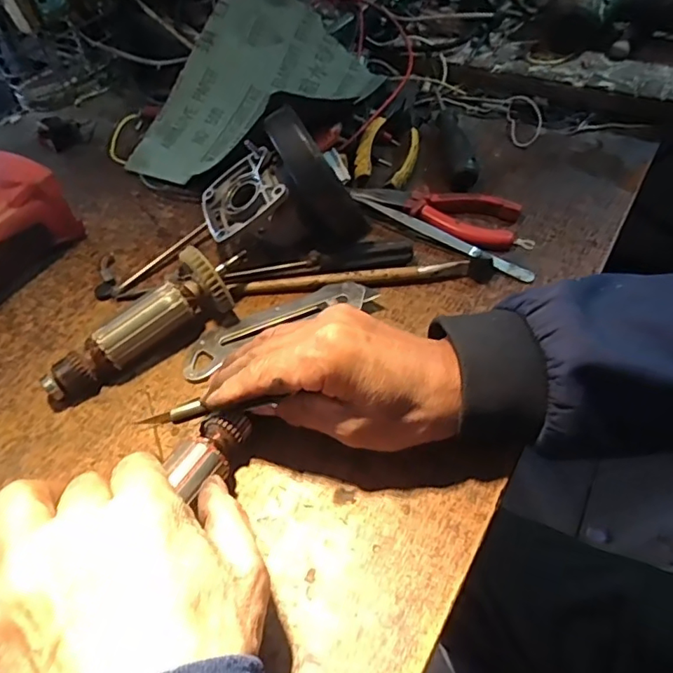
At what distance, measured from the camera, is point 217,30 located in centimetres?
53.7

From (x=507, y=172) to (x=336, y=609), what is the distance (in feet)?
1.248

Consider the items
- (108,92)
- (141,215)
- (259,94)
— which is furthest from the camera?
(108,92)

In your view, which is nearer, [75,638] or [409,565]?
[75,638]

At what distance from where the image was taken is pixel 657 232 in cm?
108.2

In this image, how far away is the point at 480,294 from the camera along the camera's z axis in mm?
396

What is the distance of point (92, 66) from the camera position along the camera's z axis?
623 millimetres

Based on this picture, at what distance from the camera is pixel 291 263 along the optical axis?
16.05 inches

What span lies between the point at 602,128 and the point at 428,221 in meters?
0.224

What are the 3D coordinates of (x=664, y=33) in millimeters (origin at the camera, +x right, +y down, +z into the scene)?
(319, -295, 534)

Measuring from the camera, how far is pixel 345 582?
0.277m

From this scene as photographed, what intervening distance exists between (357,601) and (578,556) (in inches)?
14.40

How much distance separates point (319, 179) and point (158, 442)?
0.198 metres

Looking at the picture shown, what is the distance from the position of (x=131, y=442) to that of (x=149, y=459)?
0.301 ft

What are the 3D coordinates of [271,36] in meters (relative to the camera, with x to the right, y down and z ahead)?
(-0.063, -0.294, 0.537)

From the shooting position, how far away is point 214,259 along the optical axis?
0.437 m

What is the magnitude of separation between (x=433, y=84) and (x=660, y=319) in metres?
0.361

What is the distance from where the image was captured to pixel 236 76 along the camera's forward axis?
534 millimetres

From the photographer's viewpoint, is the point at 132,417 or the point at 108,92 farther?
the point at 108,92

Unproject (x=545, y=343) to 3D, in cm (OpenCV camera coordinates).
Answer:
(10.9, 0.4, 28.6)

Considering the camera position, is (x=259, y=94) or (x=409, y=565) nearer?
(x=409, y=565)

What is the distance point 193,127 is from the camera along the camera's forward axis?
0.518 m

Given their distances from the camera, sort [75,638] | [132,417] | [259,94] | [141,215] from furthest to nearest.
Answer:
[259,94] > [141,215] > [132,417] > [75,638]
